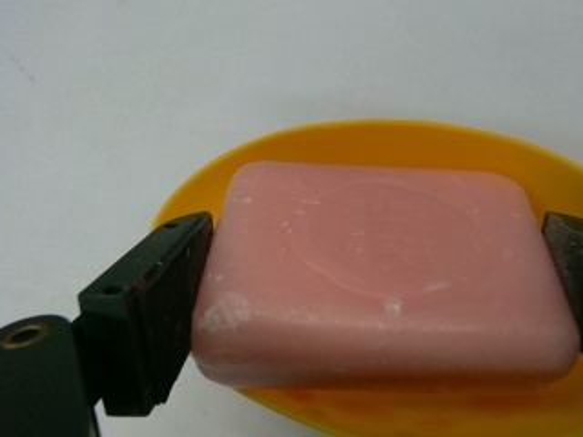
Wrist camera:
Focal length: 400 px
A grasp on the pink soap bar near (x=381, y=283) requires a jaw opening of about 4 cm.
